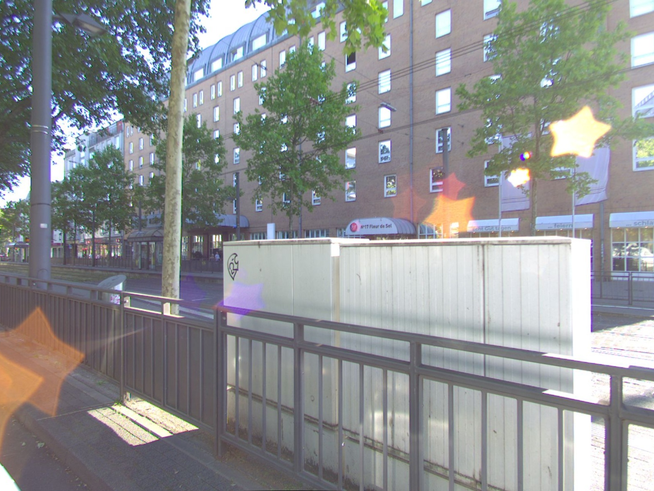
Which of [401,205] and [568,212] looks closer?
[568,212]

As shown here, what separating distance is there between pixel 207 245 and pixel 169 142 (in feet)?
152

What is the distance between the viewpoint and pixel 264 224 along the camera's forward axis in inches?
1652

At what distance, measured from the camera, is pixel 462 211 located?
1148 inches

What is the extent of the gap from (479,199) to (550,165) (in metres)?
17.1

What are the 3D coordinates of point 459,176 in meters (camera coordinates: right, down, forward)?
(9.17, -4.65, 29.33)

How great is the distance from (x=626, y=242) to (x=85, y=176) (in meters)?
42.2

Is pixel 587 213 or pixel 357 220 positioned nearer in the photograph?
pixel 587 213

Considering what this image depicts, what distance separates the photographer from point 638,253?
28434 millimetres

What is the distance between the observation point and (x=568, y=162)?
11.6 metres

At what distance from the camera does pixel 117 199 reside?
36267 millimetres

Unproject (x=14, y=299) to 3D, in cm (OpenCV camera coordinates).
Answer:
(-470, 80, 581)

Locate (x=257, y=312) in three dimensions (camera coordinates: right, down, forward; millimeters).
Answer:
(-1909, 1777, 11001)

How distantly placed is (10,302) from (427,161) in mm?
28572

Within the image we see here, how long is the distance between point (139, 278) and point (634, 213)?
29652 millimetres

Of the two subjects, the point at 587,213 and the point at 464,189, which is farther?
the point at 464,189

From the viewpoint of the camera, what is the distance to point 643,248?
23387mm

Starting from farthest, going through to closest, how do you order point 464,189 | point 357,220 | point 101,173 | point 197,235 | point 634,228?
point 197,235 > point 101,173 > point 357,220 > point 464,189 > point 634,228

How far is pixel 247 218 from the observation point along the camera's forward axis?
43.7 metres

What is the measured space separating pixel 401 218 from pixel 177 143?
28.9m

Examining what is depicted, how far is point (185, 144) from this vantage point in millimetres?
4408

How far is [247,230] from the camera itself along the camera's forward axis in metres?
43.7

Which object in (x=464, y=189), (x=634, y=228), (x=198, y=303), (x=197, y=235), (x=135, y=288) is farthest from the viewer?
(x=197, y=235)
